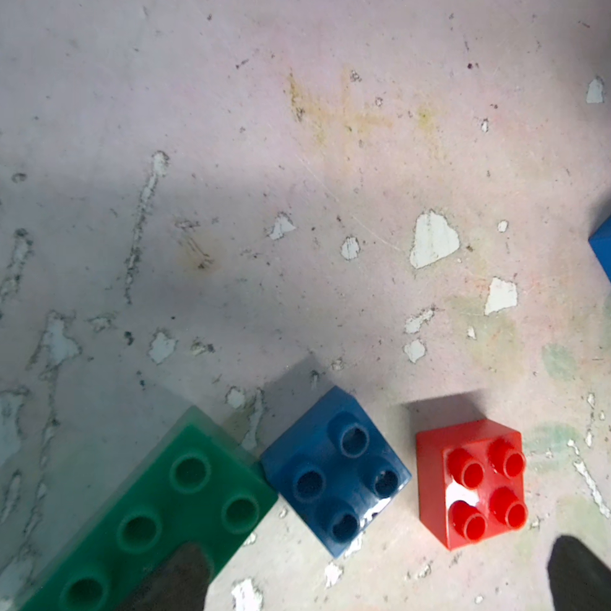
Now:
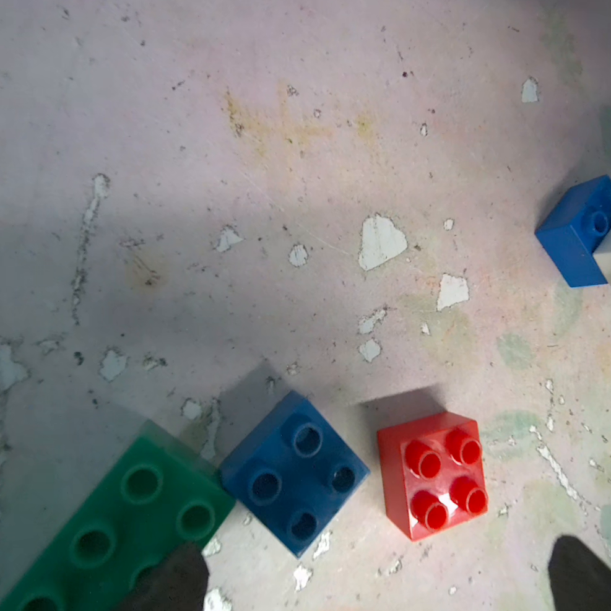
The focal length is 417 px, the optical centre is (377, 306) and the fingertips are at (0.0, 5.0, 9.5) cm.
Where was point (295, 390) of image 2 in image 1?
[338, 386]
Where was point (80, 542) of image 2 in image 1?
[128, 526]
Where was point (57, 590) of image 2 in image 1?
[104, 572]
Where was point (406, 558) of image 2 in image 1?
[435, 563]
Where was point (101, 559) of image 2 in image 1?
[147, 546]
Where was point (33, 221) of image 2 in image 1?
[91, 195]
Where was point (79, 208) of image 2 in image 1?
[137, 185]
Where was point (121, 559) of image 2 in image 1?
[164, 546]
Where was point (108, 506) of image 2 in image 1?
[156, 492]
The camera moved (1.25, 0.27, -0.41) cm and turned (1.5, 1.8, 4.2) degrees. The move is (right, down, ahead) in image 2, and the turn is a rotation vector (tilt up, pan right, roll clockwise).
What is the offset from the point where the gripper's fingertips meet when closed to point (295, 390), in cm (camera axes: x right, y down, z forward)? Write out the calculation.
Same point in image 1: (338, 386)
Lens distortion: small
Corrected for the turn = (338, 386) rotated by (-1.5, -1.8, -4.2) degrees = (331, 401)
Disparity in x = 331 - 295 = 36 px
Pixels from centre = 331 - 377 = -46 px
Depth = (focal length * move right - pixels from centre * move ahead) / disparity = (417 * 1.25 - (-46) * (-0.41)) / 36 = (521.25 - 18.86) / 36 = 502.39 / 36 = 14.0 cm
Right of the camera: about -2.7 cm
Down from the camera: about 2.6 cm
Offset = (right, down, depth) - fingertips = (-2.7, 2.6, 14.0) - (0.0, 5.0, 9.5) = (-2.7, -2.4, 4.5) cm
Between the fingers? no
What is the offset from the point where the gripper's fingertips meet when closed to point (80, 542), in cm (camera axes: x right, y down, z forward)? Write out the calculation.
Same point in image 1: (128, 526)
Lens distortion: small
Corrected for the turn = (128, 526) rotated by (-1.5, -1.8, -4.2) degrees = (124, 563)
Disparity in x = 124 - 80 = 44 px
Pixels from centre = 124 - 377 = -253 px
Depth = (focal length * move right - pixels from centre * move ahead) / disparity = (417 * 1.25 - (-253) * (-0.41)) / 44 = (521.25 - 103.73) / 44 = 417.52 / 44 = 9.5 cm
Right of the camera: about -6.7 cm
Down from the camera: about 5.0 cm
Offset = (right, down, depth) - fingertips = (-6.7, 5.0, 9.5) - (0.0, 5.0, 9.5) = (-6.7, 0.0, 0.0) cm
Between the fingers? no
